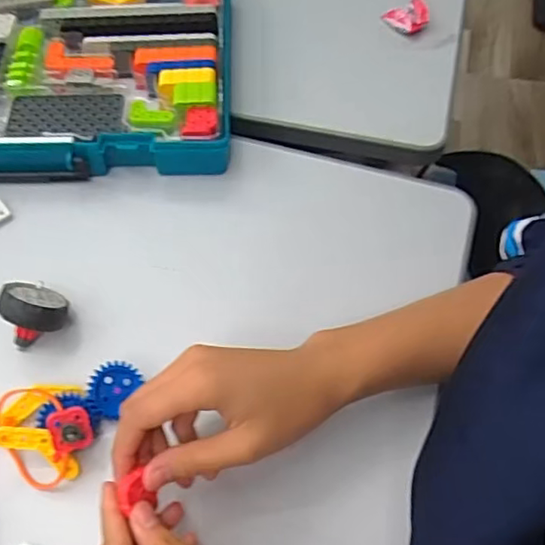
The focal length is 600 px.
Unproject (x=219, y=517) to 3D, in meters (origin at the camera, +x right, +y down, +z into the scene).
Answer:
(-0.034, 0.152, 0.366)

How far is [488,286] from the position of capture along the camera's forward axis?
41.9 cm

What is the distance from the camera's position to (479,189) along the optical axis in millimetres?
779

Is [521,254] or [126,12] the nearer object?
[521,254]

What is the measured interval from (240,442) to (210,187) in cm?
25.4

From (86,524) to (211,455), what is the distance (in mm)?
105

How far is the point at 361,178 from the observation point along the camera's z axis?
526mm

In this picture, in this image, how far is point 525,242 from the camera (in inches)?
17.46

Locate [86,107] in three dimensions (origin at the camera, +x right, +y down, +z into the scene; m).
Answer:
(-0.164, -0.144, 0.508)

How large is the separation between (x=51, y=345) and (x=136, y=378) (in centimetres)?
7.8

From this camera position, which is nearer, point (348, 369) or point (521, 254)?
point (348, 369)

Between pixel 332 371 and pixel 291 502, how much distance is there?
3.69 inches

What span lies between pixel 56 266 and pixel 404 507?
296 mm

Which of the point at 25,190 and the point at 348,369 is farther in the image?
the point at 25,190

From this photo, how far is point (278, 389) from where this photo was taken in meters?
0.331

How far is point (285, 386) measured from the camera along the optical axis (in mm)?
333

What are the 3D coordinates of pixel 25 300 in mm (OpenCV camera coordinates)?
(-172, 20, 394)

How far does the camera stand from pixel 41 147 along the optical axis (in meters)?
0.476

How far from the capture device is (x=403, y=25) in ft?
2.042

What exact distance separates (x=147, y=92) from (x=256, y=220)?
0.170 metres

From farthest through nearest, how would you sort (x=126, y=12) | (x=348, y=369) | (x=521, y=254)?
(x=126, y=12) → (x=521, y=254) → (x=348, y=369)

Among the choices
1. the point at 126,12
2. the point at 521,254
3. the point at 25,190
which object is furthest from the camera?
the point at 126,12

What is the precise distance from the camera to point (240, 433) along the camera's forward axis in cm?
32.7
